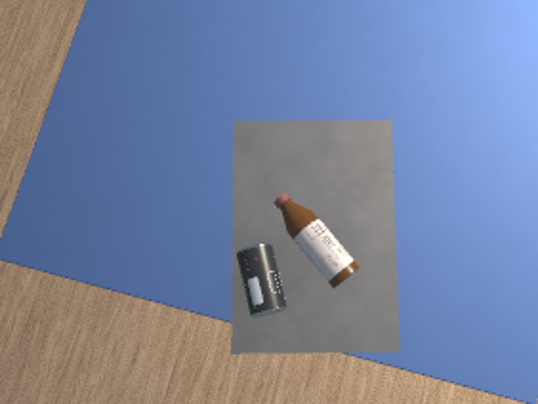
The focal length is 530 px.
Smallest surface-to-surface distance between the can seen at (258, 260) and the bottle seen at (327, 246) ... 3.6 centimetres
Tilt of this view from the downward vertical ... 15°
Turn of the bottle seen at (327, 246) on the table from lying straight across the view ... 52°
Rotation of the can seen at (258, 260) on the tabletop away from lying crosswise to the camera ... 77°
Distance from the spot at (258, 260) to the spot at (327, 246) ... 12.2 centimetres
